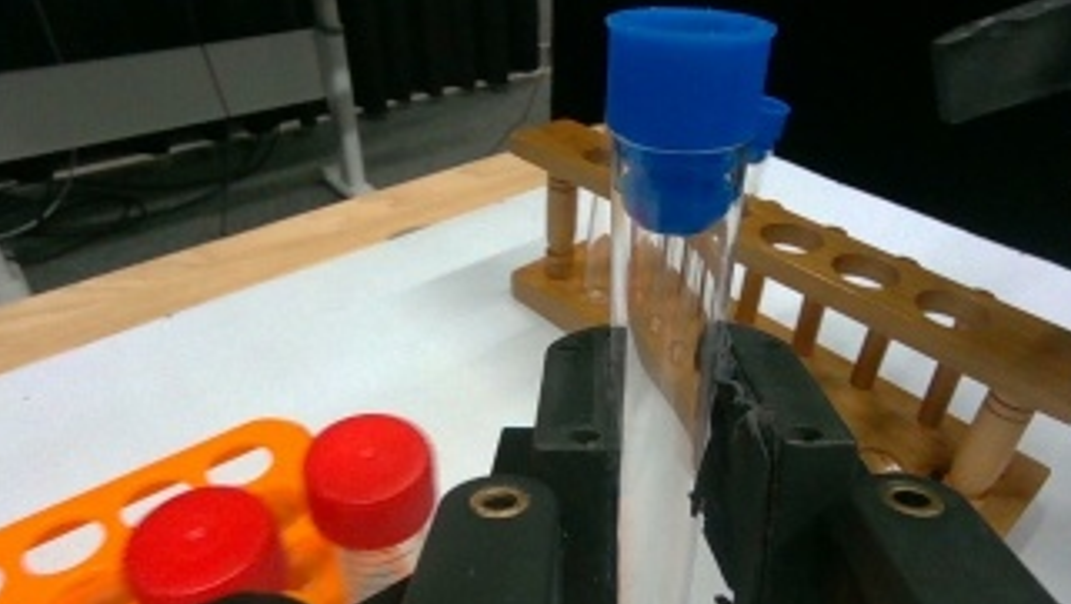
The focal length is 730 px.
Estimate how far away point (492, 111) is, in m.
2.33
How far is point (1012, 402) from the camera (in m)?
0.21
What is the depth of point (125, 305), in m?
0.39
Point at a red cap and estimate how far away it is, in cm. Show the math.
Pixel: (372, 455)
Edge pixels: (368, 415), (368, 548)
Apparent size = 548 - 415 = 133 px
True size ≈ 2.2 cm
Distance from the camera = focal length · true size / apparent size = 730 · 2.2 / 133 = 12.1 cm
